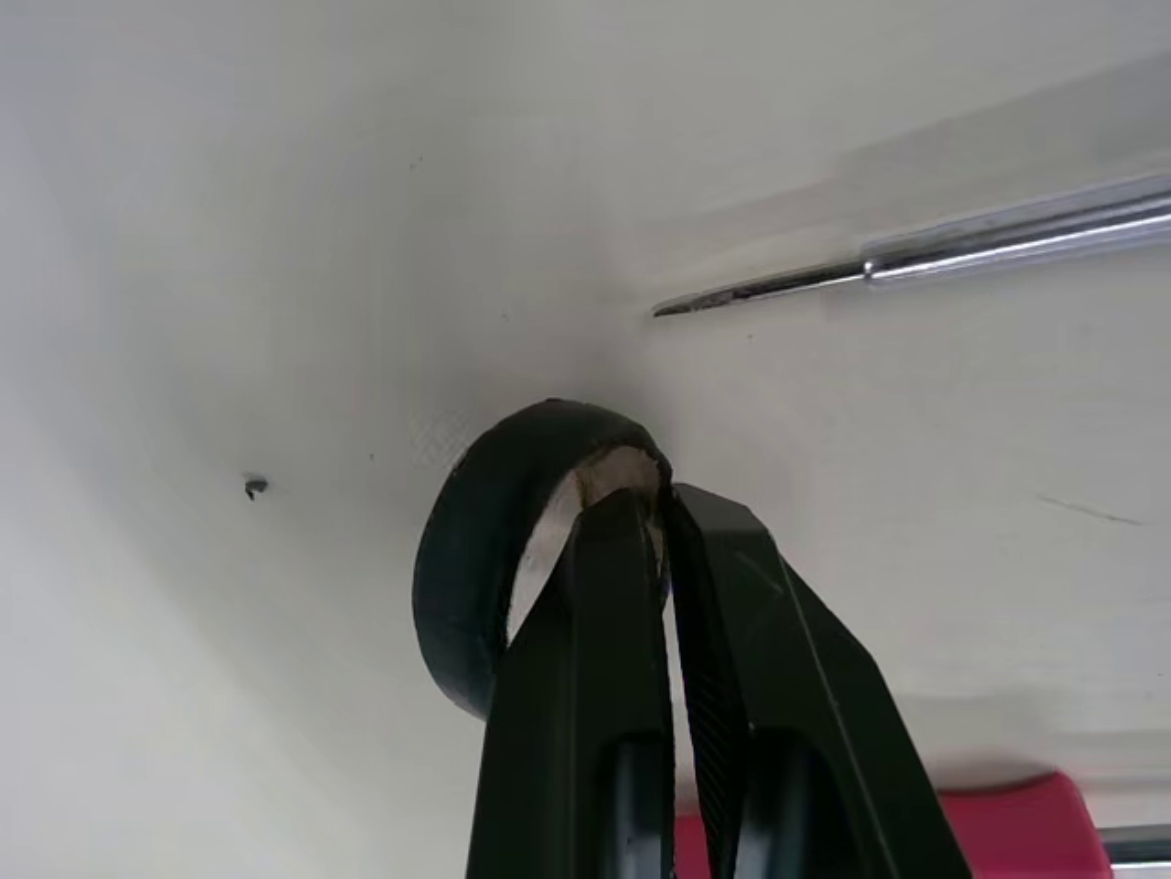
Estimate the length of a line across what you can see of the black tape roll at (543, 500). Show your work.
Real size ≈ 3.8 cm
Opposite edges: (421, 650), (615, 414)
Size in the image = √((615 - 421)² + (650 - 414)²) = 306 px
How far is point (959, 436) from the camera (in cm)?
9.1
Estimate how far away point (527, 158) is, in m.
0.09
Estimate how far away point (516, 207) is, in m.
0.09
